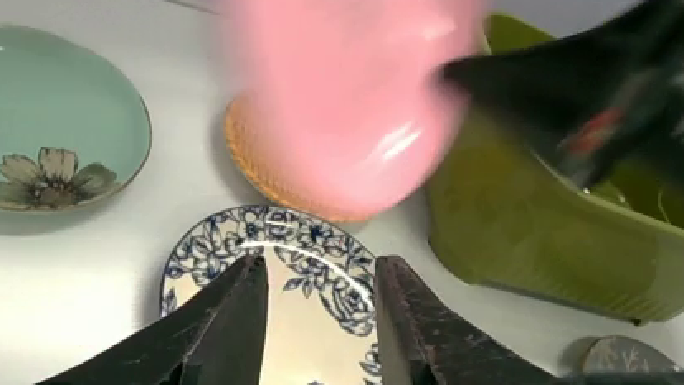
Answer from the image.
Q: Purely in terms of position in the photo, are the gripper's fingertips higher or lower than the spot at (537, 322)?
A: higher
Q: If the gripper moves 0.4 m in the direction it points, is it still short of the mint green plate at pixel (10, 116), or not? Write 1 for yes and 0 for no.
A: 0
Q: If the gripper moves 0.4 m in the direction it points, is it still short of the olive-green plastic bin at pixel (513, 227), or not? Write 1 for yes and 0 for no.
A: 0
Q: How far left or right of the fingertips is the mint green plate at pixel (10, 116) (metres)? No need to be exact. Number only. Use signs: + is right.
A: -0.25
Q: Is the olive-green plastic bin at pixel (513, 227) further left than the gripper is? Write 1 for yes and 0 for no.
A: 0
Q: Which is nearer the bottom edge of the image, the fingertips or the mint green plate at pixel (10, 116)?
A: the fingertips
